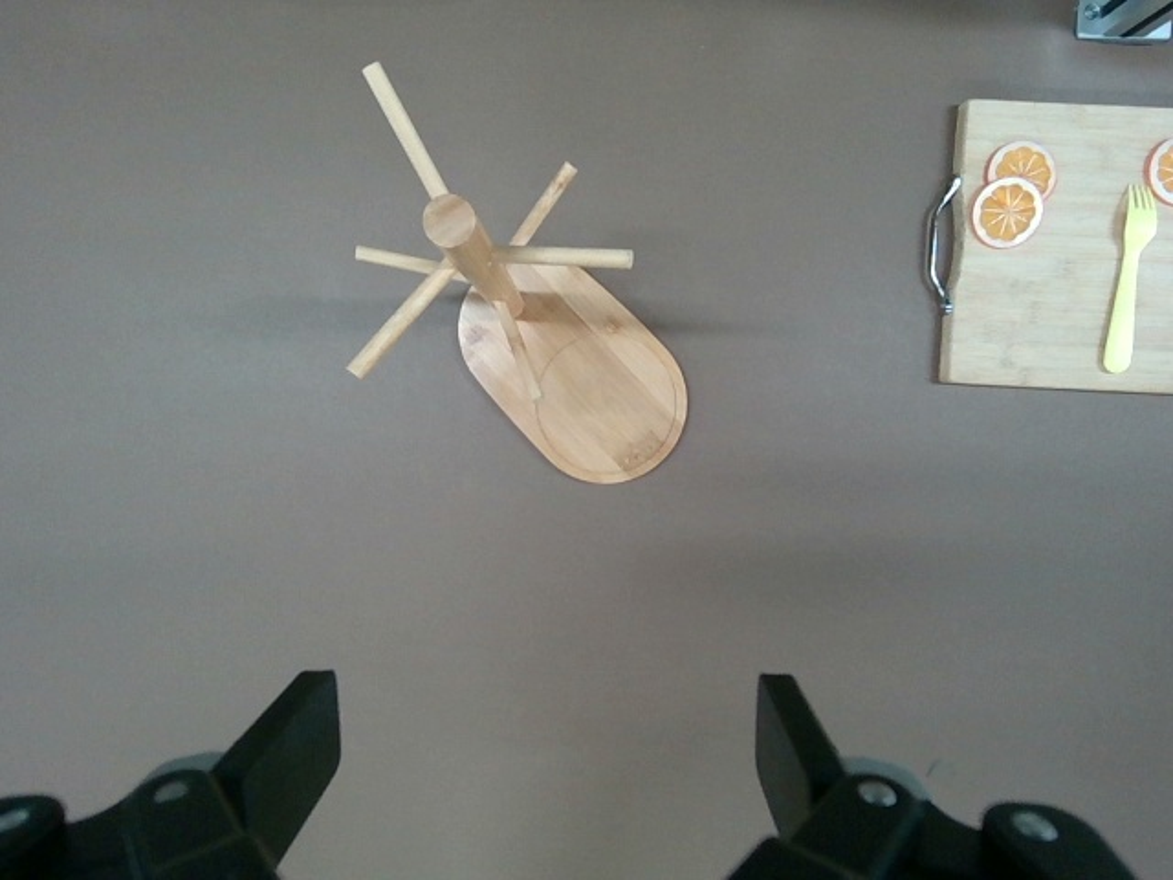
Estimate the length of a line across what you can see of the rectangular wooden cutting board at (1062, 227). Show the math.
Real span: about 23.9 cm
Endpoints: (1055, 388), (1068, 104)
Apparent span = sqrt((1068 - 1055)^2 + (388 - 104)^2) = 284 px
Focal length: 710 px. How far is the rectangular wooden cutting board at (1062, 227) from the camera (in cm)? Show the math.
Distance from the camera = focal length * real span / apparent span = 710 * 23.9 / 284 = 59.8 cm
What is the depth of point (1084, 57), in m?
0.60
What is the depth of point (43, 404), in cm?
60.6
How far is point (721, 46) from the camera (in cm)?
60.0
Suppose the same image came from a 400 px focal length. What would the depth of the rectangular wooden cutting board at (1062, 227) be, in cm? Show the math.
Distance from the camera = focal length * real span / apparent span = 400 * 23.9 / 284 = 33.7 cm
